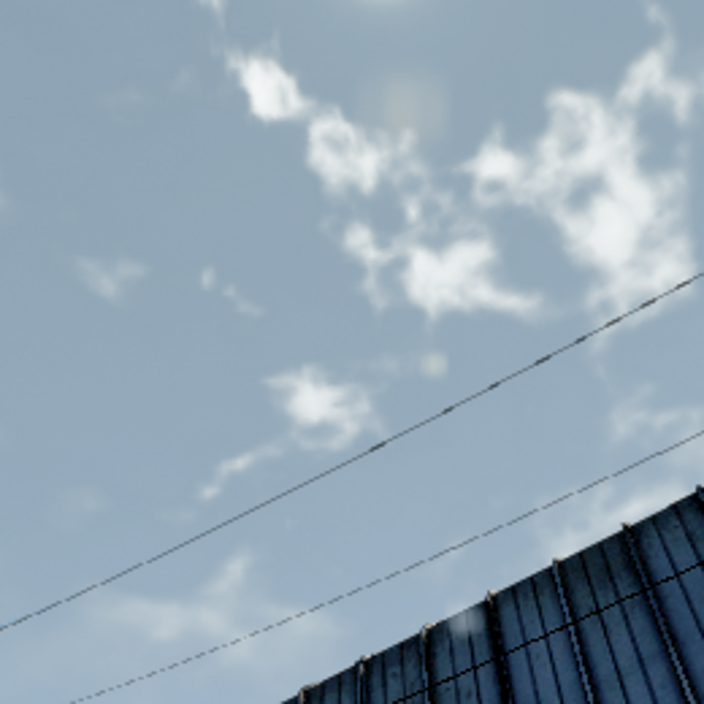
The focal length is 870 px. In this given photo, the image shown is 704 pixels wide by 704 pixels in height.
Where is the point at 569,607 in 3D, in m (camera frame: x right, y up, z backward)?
(3.77, -4.48, -14.19)

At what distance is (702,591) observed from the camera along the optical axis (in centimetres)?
1277

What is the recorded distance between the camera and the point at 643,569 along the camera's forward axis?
13.7 metres

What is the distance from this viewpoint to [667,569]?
13508 mm

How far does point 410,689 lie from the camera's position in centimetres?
1507

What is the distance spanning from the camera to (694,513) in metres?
14.1

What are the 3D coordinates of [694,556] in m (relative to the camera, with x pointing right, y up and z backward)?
(5.63, -3.40, -13.38)

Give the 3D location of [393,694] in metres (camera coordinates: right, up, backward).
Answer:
(0.77, -6.37, -15.23)

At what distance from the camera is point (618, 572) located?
46.3 ft

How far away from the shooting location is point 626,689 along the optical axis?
12.3 meters

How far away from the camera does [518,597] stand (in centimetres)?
1513

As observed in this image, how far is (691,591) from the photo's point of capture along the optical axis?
42.3ft
